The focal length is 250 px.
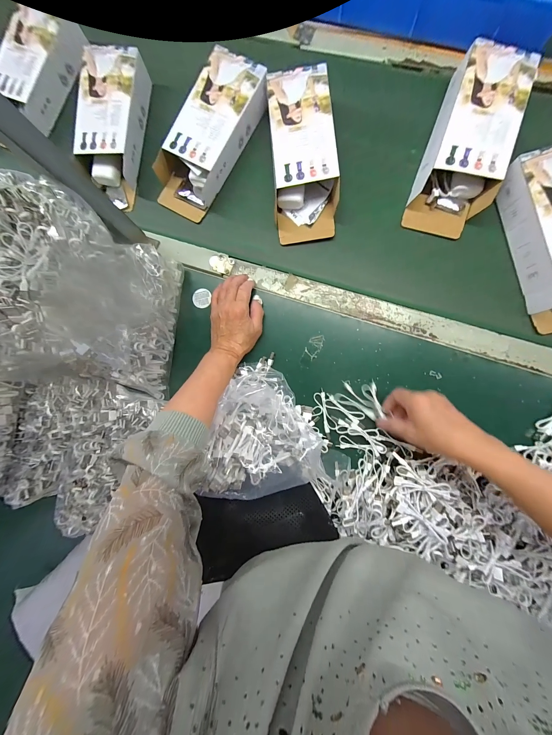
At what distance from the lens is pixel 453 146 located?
35.8 centimetres

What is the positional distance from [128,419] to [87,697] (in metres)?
0.265

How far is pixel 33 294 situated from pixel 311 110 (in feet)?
1.555

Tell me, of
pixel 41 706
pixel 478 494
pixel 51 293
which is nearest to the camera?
pixel 41 706

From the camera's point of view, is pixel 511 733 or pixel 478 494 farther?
pixel 478 494

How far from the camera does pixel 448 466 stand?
0.369 metres

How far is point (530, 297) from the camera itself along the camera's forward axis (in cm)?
37.1

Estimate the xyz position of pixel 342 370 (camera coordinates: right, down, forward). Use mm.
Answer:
(108, 5, 403)

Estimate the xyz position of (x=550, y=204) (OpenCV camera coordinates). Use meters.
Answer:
(0.378, -0.224, 0.338)

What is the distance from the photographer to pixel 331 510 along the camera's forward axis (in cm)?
38.4

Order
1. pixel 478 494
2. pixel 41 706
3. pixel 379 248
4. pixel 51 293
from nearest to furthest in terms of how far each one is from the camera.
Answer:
pixel 41 706 → pixel 51 293 → pixel 478 494 → pixel 379 248

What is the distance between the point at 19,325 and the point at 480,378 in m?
0.625

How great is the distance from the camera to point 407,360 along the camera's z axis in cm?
38.8

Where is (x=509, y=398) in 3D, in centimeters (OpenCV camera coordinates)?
(35.5, 4.7, 37.4)

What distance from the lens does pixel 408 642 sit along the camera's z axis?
0.559ft

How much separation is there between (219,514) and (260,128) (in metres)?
0.649

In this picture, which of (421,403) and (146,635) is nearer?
(146,635)

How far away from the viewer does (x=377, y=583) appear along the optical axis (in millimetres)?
240

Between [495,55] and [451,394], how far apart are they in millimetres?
491

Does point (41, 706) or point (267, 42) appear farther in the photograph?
point (267, 42)

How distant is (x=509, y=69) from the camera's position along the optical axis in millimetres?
352

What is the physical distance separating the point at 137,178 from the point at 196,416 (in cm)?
45.9

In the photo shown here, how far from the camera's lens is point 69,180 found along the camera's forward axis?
298 millimetres
